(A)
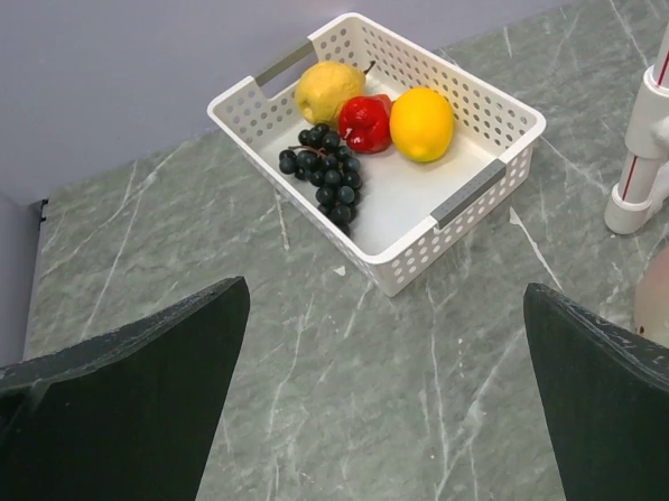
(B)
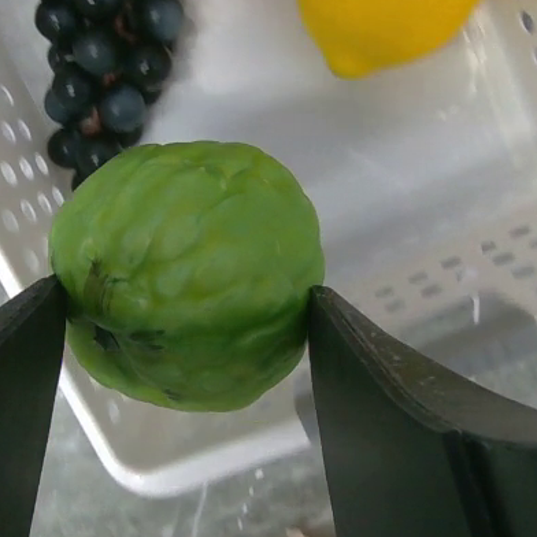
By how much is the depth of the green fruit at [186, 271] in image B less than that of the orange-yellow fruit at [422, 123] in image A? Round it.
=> 0.36 m
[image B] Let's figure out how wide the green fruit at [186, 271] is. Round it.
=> 0.06 m
